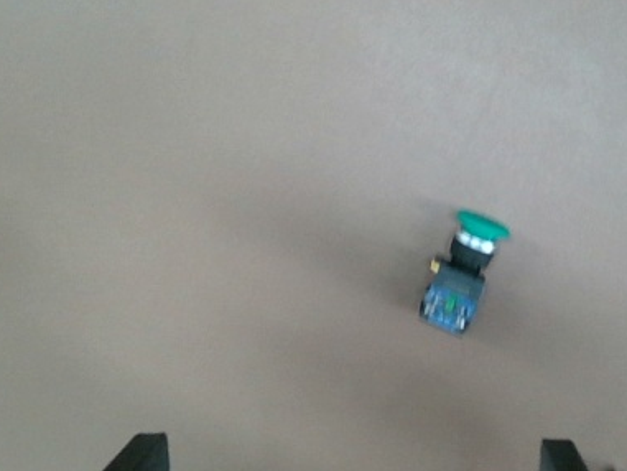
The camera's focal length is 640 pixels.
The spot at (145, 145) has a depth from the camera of 19.1 inches.
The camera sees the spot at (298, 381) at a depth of 18.8 inches.
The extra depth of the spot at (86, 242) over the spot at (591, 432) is 3.0 inches.
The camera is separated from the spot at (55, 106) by 19.6 inches.
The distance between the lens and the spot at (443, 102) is 16.9 inches.
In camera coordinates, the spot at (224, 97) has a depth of 18.4 inches.
